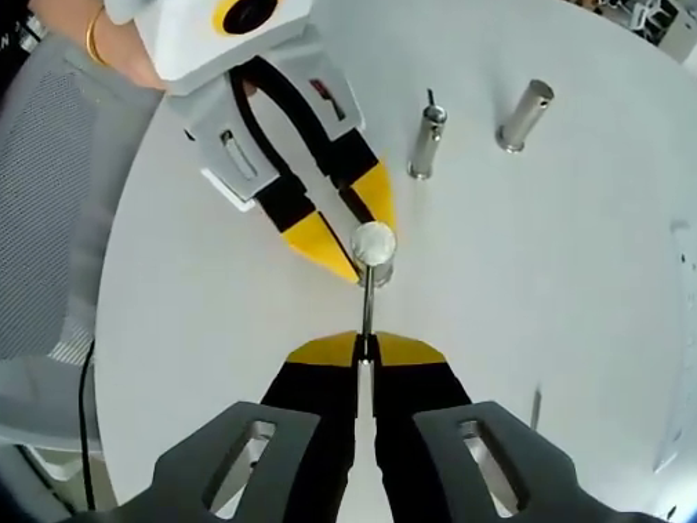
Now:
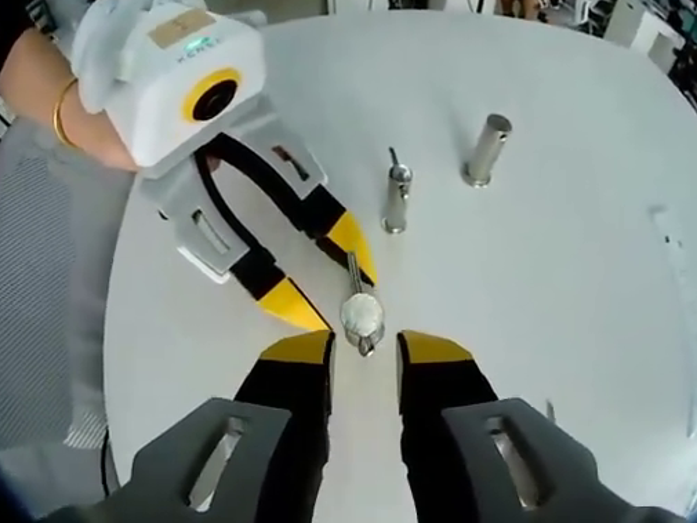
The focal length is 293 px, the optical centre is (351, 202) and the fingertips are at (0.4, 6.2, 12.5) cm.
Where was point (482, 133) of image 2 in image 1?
[522, 98]
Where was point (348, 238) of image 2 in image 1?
[375, 190]
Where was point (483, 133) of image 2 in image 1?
[524, 97]
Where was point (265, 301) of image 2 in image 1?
[290, 234]
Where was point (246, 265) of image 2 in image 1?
[273, 193]
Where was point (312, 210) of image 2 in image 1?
[341, 155]
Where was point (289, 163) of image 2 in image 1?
[328, 102]
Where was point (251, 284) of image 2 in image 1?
[277, 215]
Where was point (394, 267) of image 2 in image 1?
[415, 213]
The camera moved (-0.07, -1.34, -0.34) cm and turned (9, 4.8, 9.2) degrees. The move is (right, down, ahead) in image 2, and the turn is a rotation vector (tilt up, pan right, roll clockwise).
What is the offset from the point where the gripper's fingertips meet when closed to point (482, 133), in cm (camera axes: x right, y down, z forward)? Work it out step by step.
Match in image 1: (522, 98)
Lens distortion: too large to triangulate
Depth by eye ≈ 19.7 cm
Right of the camera ≈ 9.7 cm
Down from the camera ≈ -5.0 cm
From the fingertips = (right, down, depth) - fingertips = (9.7, -5.0, 19.7) - (0.4, 6.2, 12.5) = (9.3, -11.2, 7.2) cm
Between the fingers? no
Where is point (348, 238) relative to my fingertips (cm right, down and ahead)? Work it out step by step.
Match in image 1: (375, 190)
Lens distortion: small
With the camera's turn undone = (375, 190) rotated by (-9, -4.8, -9.2) degrees = (352, 234)
Parallax in x = 352 - 348 = 4 px, too small to triangulate
Depth by eye ≈ 16.6 cm
Right of the camera = (x - centre x) * depth / focal length = (348 - 351) * 16.6 / 293 = -0.2 cm
Down from the camera = (y - centre y) * depth / focal length = (238 - 202) * 16.6 / 293 = 2.0 cm
From the fingertips = (right, down, depth) - fingertips = (-0.2, 2.0, 16.6) - (0.4, 6.2, 12.5) = (-0.6, -4.2, 4.1) cm
Between the fingers? no
